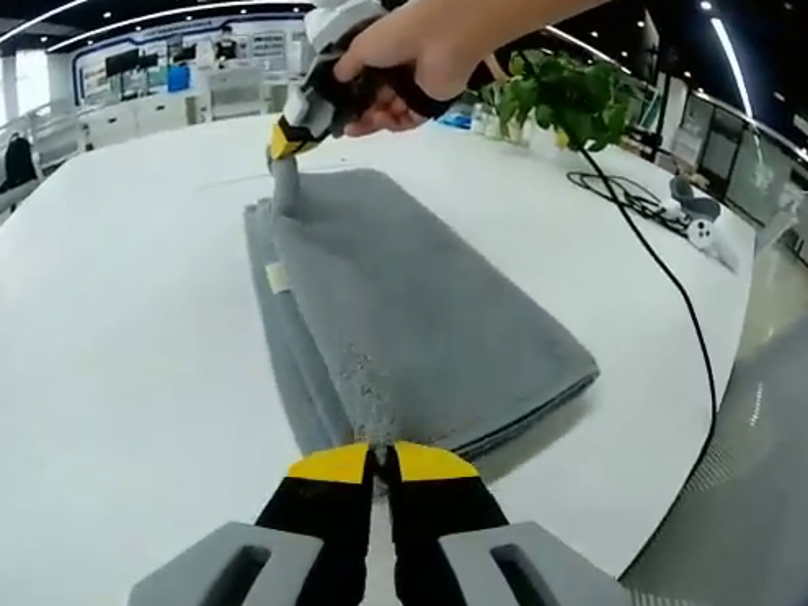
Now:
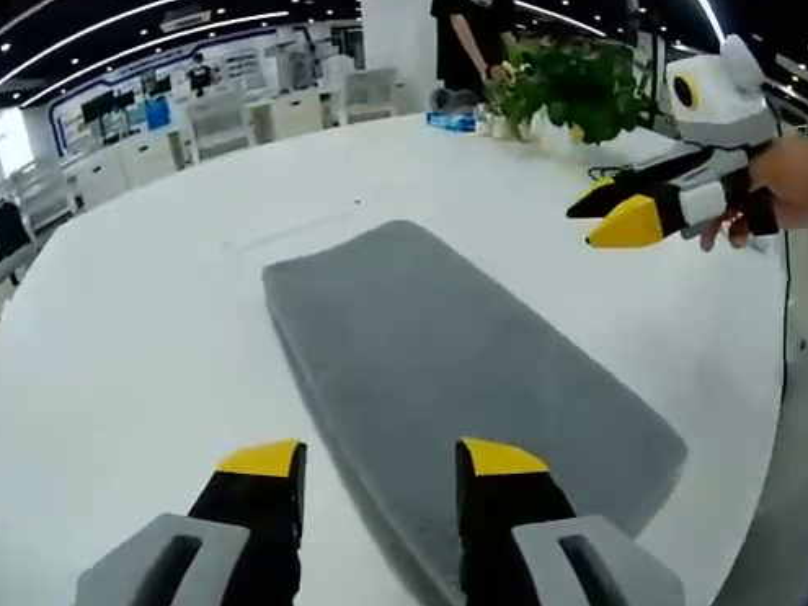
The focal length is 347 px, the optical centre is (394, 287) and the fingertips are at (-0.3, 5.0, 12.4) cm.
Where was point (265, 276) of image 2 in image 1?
[246, 213]
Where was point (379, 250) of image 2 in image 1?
[348, 188]
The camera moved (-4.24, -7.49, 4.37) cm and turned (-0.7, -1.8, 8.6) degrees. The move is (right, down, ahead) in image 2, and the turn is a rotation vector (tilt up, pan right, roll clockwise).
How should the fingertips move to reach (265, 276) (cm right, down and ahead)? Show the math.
Same point in image 1: (246, 213)
Lens distortion: too large to triangulate
Depth by eye: about 33.6 cm
Right of the camera: about -13.2 cm
Down from the camera: about -1.1 cm
Offset = (right, down, depth) - fingertips = (-13.2, -1.1, 33.6) - (-0.3, 5.0, 12.4) = (-12.9, -6.1, 21.2) cm
Between the fingers? no
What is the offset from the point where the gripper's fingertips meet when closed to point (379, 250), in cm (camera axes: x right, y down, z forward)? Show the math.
Same point in image 1: (348, 188)
Lens distortion: small
Without the rotation = (348, 188) rotated by (0.7, 1.8, -8.6) degrees = (344, 191)
Disparity in y = 191 - 250 = -59 px
Pixels from centre = 191 - 287 = -96 px
Depth = (focal length * move down - pixels from centre * move ahead) / disparity = (347 * (-7.49) - (-96) * 4.37) / (-59) = (-2599.03 - (-419.52)) / (-59) = -2179.51 / (-59) = 36.9 cm
Right of the camera = (x - centre x) * depth / focal length = (379 - 394) * 36.9 / 347 = -1.6 cm
Down from the camera = (y - centre y) * depth / focal length = (250 - 287) * 36.9 / 347 = -3.9 cm
Offset = (right, down, depth) - fingertips = (-1.6, -3.9, 36.9) - (-0.3, 5.0, 12.4) = (-1.3, -8.9, 24.5) cm
Between the fingers? no
